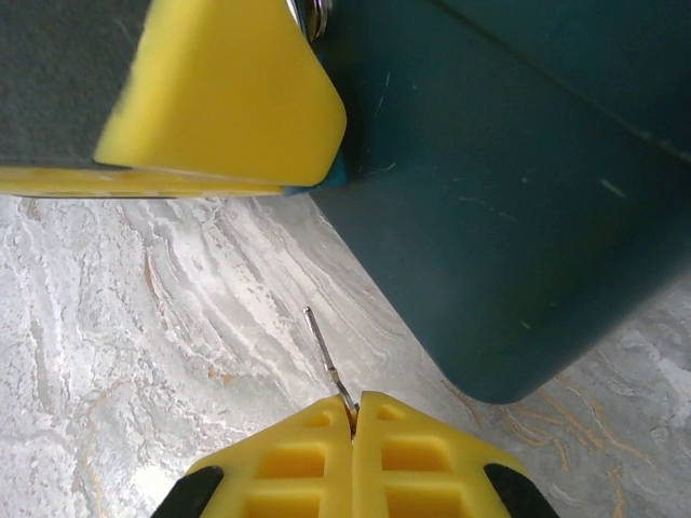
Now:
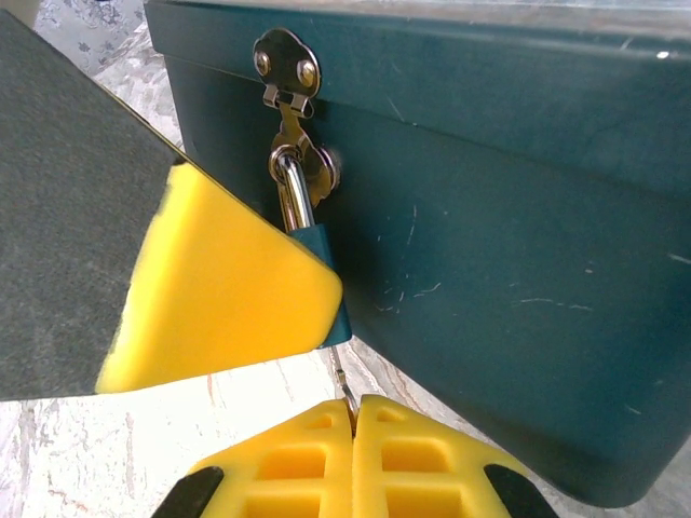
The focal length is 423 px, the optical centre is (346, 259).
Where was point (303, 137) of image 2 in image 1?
out of view
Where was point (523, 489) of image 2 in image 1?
on the gripper
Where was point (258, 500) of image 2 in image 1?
on the gripper
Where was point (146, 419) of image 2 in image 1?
[61, 325]
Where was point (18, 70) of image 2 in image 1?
out of view
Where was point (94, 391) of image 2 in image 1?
moved
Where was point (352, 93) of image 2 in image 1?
out of view
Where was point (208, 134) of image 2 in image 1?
out of view
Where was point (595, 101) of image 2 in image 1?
out of view
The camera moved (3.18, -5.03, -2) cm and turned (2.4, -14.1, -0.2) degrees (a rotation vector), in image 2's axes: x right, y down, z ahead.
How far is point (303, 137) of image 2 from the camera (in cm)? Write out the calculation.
In image 1: out of view, so can't triangulate
Estimated depth ≈ 9.1 cm
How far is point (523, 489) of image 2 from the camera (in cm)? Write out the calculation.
In image 1: it moves with the camera, so can't triangulate
Estimated depth ≈ 5.7 cm
